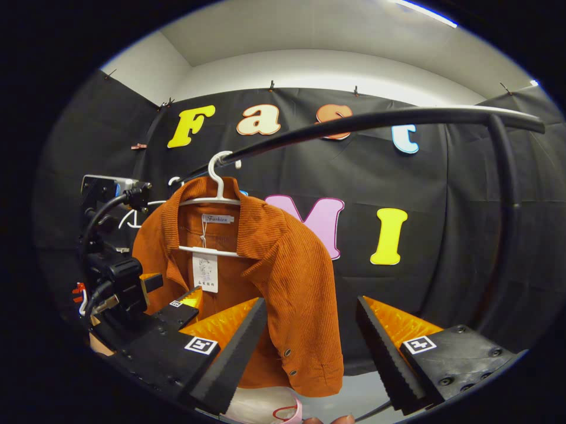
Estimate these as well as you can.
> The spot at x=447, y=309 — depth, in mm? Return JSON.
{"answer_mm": 562}
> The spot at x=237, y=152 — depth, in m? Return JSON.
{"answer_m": 0.273}
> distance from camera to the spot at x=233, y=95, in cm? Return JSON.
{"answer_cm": 90.9}
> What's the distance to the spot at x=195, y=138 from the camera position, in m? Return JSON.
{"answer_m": 0.897}
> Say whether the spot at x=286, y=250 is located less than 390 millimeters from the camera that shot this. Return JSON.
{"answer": true}
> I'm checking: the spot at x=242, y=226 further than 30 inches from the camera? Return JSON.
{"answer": false}
